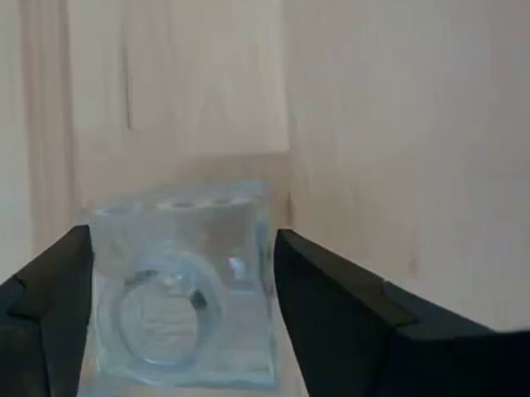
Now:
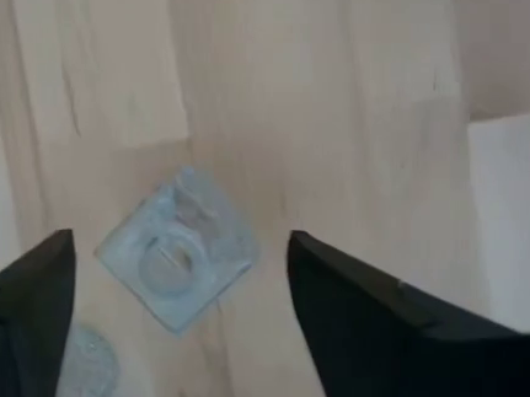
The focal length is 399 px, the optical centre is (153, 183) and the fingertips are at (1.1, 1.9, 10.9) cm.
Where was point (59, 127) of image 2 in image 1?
[105, 116]
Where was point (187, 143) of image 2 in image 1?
[285, 159]
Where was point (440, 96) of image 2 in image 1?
out of view
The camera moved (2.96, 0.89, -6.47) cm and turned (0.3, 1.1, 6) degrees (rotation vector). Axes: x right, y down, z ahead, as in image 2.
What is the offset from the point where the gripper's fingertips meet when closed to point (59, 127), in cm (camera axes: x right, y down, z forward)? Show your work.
Match in image 1: (105, 116)
Lens distortion: small
Without the rotation = (105, 116) rotated by (-0.3, -1.1, -6) degrees = (91, 124)
Shift in x = 91 − 59 = 32 px
Pixels from centre = 91 − 153 = -62 px
Depth = (focal length × move right − pixels from centre × move ahead) ÷ shift = (399 × 2.96 − (-62) × (-6.47)) ÷ 32 = (1181.04 − 401.14) ÷ 32 = 779.9 ÷ 32 = 24.4 cm
Right of the camera = (x − centre x) × depth ÷ focal length = (59 − 153) × 24.4 ÷ 399 = -5.7 cm
Down from the camera = (y − centre y) × depth ÷ focal length = (127 − 183) × 24.4 ÷ 399 = -3.4 cm
Offset = (right, down, depth) − fingertips = (-5.7, -3.4, 24.4) − (1.1, 1.9, 10.9) = (-6.8, -5.3, 13.5) cm
Would the fingertips close on that exact spot? no
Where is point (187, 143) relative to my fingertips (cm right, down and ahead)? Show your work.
Match in image 1: (285, 159)
Lens distortion: small
Without the rotation = (285, 159) rotated by (-0.3, -1.1, -6) degrees = (273, 148)
Shift in x = 273 − 187 = 86 px
Pixels from centre = 273 − 153 = 120 px
Depth = (focal length × move right − pixels from centre × move ahead) ÷ shift = (399 × 2.96 − 120 × (-6.47)) ÷ 86 = (1181.04 − (-776.4)) ÷ 86 = 1957.44 ÷ 86 = 22.8 cm
Right of the camera = (x − centre x) × depth ÷ focal length = (187 − 153) × 22.8 ÷ 399 = 1.9 cm
Down from the camera = (y − centre y) × depth ÷ focal length = (143 − 183) × 22.8 ÷ 399 = -2.3 cm
Offset = (right, down, depth) − fingertips = (1.9, -2.3, 22.8) − (1.1, 1.9, 10.9) = (0.8, -4.2, 11.9) cm
Would the fingertips close on that exact spot? no
